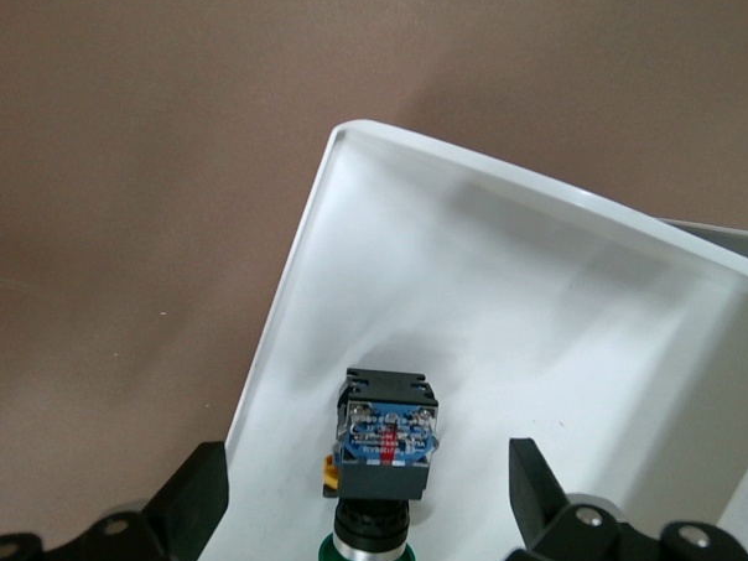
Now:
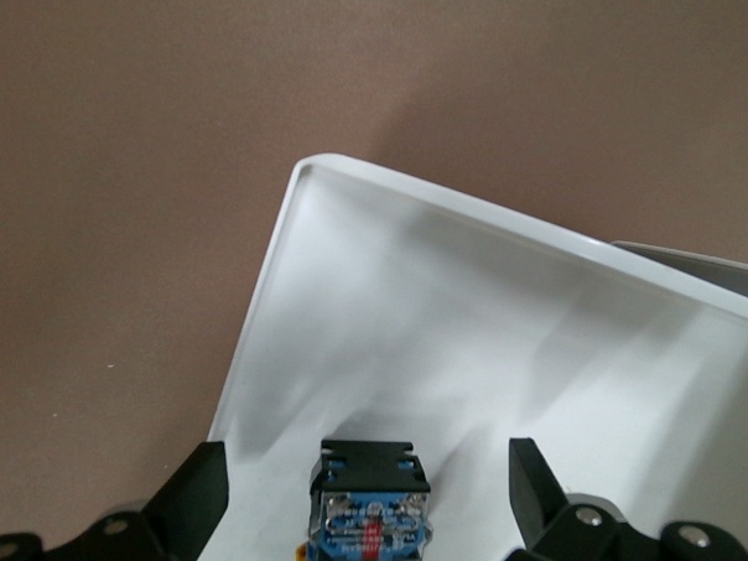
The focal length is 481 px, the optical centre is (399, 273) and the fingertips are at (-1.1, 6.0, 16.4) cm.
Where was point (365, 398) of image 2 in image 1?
[387, 333]
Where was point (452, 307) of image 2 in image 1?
[469, 260]
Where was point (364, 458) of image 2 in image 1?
[383, 381]
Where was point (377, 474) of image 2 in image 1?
[393, 392]
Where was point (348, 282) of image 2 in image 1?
[377, 237]
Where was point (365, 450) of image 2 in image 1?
[384, 376]
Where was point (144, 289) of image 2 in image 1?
[194, 246]
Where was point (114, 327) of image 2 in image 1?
[167, 279]
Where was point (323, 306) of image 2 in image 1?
[354, 259]
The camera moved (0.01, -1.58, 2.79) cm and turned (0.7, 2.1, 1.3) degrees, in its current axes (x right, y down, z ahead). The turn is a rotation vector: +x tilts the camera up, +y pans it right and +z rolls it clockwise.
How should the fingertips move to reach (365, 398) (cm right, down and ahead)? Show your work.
Match in image 1: (387, 333)
Lens distortion: small
Without the rotation = (387, 333) rotated by (-0.7, -2.1, -1.3) degrees = (371, 340)
Disparity in y = 340 - 398 = -58 px
Pixels from centre = 340 - 273 = 67 px
Depth = (focal length · move down - pixels from centre · move ahead) / disparity = (481 · (-1.58) - 67 · 2.79) / (-58) = (-759.98 - 186.93) / (-58) = -946.91 / (-58) = 16.3 cm
Right of the camera = (x - centre x) · depth / focal length = (365 - 399) · 16.3 / 481 = -1.2 cm
Down from the camera = (y - centre y) · depth / focal length = (398 - 273) · 16.3 / 481 = 4.2 cm
Offset = (right, down, depth) - fingertips = (-1.2, 4.2, 16.3) - (-1.1, 6.0, 16.4) = (-0.1, -1.8, -0.1) cm
Between the fingers? maybe
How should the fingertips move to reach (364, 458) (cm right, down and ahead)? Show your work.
Match in image 1: (383, 381)
Lens distortion: small
Without the rotation = (383, 381) rotated by (-0.7, -2.1, -1.3) degrees = (368, 388)
Disparity in y = 388 - 458 = -70 px
Pixels from centre = 388 - 273 = 115 px
Depth = (focal length · move down - pixels from centre · move ahead) / disparity = (481 · (-1.58) - 115 · 2.79) / (-70) = (-759.98 - 320.85) / (-70) = -1080.83 / (-70) = 15.4 cm
Right of the camera = (x - centre x) · depth / focal length = (364 - 399) · 15.4 / 481 = -1.1 cm
Down from the camera = (y - centre y) · depth / focal length = (458 - 273) · 15.4 / 481 = 5.9 cm
Offset = (right, down, depth) - fingertips = (-1.1, 5.9, 15.4) - (-1.1, 6.0, 16.4) = (0.0, -0.1, -1.0) cm
Between the fingers? yes
